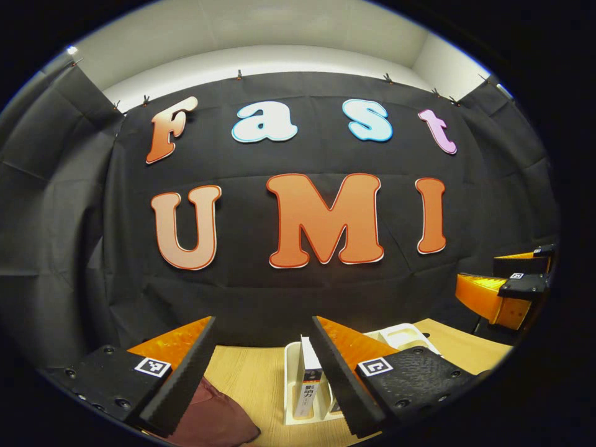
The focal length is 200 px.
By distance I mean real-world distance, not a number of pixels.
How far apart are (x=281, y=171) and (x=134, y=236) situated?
0.654m

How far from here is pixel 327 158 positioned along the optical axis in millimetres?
629

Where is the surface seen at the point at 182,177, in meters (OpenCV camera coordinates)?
(-0.410, -0.193, 0.611)

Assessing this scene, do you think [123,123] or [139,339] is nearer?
[139,339]

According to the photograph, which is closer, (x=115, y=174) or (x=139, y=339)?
(x=139, y=339)

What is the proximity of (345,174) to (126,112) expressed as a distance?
1.248 m

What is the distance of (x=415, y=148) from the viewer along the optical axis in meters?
0.669

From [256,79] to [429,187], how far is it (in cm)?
87.7

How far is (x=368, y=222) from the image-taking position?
24.12 inches

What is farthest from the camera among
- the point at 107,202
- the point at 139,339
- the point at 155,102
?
the point at 155,102

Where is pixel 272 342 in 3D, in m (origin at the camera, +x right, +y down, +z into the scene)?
(-0.074, 0.518, 0.634)

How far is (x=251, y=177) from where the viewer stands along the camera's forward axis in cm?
61.0

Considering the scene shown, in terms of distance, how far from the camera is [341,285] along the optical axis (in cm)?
61.4

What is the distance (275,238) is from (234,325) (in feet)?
1.317

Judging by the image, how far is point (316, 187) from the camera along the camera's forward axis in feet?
2.033

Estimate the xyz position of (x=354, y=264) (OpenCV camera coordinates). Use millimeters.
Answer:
(184, 144, 608)

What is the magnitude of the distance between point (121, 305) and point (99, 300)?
0.344 feet

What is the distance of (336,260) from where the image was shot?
0.616 meters

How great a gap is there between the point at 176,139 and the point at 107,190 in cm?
40.9

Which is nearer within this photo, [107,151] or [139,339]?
[139,339]

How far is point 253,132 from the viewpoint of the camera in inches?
24.63

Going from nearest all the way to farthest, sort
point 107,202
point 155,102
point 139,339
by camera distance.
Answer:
point 139,339 < point 107,202 < point 155,102

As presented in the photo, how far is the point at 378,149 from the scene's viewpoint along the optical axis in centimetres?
64.8
